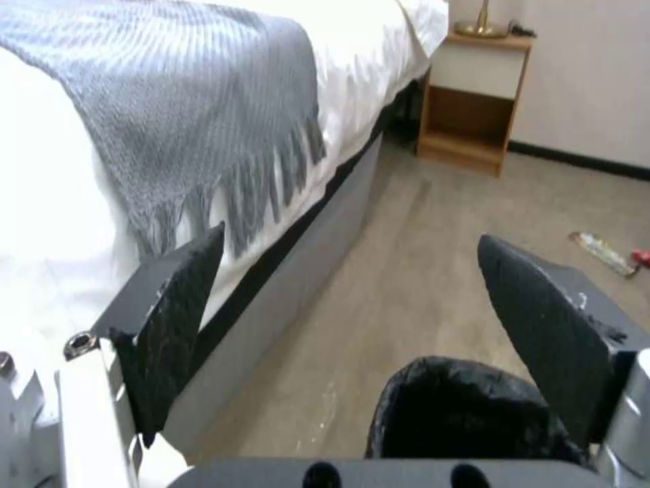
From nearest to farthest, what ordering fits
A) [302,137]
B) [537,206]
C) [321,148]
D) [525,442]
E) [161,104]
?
[161,104] < [525,442] < [302,137] < [321,148] < [537,206]

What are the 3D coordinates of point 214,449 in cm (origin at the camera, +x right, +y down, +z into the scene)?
(-21.9, 30.9, 65.2)

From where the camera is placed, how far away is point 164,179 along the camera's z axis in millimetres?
353

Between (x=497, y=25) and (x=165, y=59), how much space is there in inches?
65.28

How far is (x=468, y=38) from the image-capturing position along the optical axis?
141.2 centimetres

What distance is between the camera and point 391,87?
1.099 meters

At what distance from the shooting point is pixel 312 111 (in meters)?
0.635

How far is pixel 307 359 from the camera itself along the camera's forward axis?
81.6cm

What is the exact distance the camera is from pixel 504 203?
1.386m

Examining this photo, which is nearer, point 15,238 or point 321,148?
point 15,238

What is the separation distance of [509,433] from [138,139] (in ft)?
1.722

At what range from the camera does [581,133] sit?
1621 millimetres

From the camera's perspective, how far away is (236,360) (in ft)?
2.275

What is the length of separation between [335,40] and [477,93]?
103.2cm

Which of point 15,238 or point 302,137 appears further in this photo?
point 302,137

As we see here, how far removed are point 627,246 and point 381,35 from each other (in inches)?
42.72

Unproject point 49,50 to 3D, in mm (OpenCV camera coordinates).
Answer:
(-271, -141, 322)

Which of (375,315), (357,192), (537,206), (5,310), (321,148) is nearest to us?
(5,310)

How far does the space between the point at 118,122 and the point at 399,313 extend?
777 millimetres

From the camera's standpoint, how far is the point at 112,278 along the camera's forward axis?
0.305m

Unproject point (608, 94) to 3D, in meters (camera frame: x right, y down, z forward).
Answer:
(1.315, -0.513, 1.527)

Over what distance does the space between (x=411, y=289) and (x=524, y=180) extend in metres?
0.918
